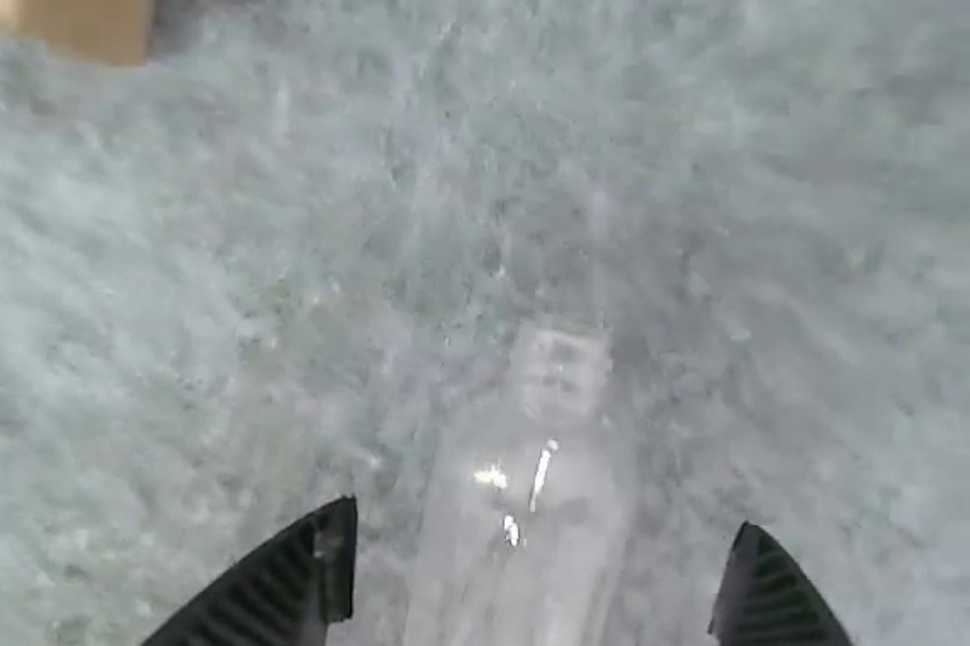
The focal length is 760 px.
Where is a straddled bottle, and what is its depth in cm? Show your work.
Position in the image: (522, 556)
Edges: (418, 556), (611, 589)
Size in pixels = sqrt((611 - 418)^2 + (589 - 556)^2) = 196 px
Actual size: about 5.0 cm
Distance = focal length * actual size / size in pixels = 760 * 5.0 / 196 = 19.4 cm
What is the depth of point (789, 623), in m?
0.100
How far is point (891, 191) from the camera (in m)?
0.165
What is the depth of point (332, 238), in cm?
16.4
